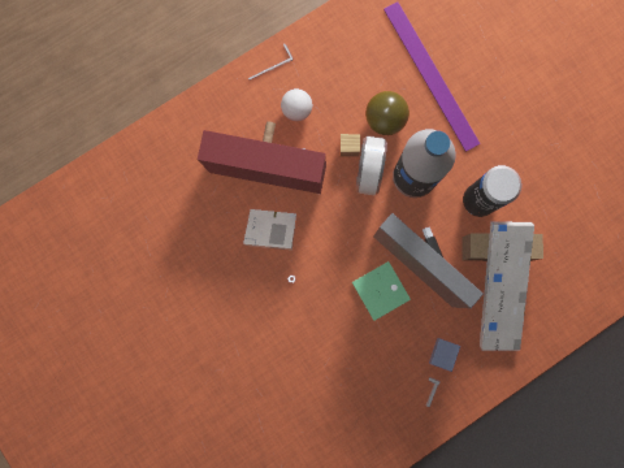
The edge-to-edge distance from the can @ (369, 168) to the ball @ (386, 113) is 0.011 m.
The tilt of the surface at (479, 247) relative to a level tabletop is 0°.
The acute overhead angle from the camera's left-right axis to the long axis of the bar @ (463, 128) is 62°.
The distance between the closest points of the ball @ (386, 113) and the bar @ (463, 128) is 0.057 m.
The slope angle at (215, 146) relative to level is 0°.
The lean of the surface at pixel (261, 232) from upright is 60°.
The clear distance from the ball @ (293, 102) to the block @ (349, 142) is 0.058 m.
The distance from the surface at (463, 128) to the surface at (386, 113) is 0.140 m.
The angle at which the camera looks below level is 84°.
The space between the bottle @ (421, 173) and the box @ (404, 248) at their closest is 0.055 m.
